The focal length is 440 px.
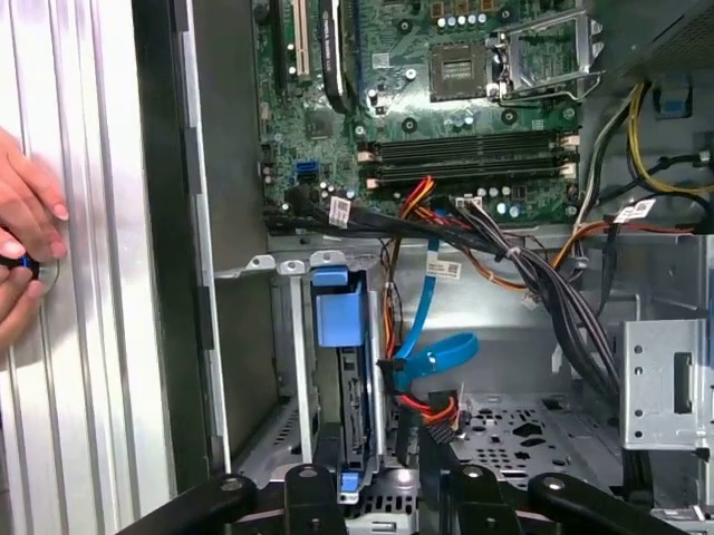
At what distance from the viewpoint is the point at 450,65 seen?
0.334 meters

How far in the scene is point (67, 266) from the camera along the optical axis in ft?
1.359

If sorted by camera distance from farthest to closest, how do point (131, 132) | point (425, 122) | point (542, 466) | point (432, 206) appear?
point (131, 132) → point (425, 122) → point (432, 206) → point (542, 466)

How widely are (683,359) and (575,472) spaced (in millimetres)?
102

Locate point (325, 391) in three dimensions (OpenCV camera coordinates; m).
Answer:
(-0.015, 0.062, 0.229)

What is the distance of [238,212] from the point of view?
29.9cm

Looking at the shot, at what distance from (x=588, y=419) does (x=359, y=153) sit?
0.263 metres

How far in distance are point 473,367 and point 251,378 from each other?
18.1 centimetres

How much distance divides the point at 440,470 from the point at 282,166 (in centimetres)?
28.7

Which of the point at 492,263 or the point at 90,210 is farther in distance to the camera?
the point at 90,210

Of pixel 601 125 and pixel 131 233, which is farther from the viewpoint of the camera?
pixel 131 233

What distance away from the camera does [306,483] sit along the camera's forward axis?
4.16 inches

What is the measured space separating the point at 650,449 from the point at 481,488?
0.149m

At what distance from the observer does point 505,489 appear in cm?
11.2

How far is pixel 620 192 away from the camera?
0.331 meters

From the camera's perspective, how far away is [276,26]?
34.1 centimetres

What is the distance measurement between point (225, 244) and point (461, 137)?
190 mm

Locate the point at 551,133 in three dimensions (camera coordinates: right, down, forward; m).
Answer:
(0.145, -0.102, 0.322)

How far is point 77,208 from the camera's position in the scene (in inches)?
16.08

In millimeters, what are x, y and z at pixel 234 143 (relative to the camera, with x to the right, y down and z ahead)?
(-80, -87, 297)

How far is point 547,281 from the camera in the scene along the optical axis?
0.272 metres

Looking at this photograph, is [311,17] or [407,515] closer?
[407,515]

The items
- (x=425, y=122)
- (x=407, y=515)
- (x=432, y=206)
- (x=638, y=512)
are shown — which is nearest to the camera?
(x=638, y=512)
